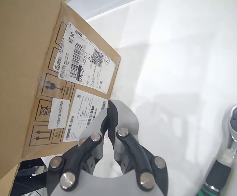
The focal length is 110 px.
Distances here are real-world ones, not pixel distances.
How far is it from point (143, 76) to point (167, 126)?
0.106 meters

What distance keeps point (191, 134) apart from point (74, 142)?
0.680 feet

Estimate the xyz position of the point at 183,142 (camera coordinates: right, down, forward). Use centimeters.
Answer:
(10.2, 7.1, 16.9)

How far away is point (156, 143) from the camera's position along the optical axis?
18.9 cm

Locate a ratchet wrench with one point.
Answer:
[228,158]

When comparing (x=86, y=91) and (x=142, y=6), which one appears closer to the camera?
(x=86, y=91)

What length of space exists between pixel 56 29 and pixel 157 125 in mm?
219

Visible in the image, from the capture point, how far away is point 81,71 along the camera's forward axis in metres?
0.185

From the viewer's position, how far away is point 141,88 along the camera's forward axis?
0.224 metres

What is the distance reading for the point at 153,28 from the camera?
0.236 meters

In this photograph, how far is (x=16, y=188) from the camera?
0.623m

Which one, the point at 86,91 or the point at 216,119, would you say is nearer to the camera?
the point at 216,119

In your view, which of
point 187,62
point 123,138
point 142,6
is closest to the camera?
point 123,138

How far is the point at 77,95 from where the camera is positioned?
187 millimetres

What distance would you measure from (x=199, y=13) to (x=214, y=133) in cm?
20.9

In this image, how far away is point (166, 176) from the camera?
6.3cm

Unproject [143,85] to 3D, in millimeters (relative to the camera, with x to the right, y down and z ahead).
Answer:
(49, -24, 223)

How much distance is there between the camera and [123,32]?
28.2 cm
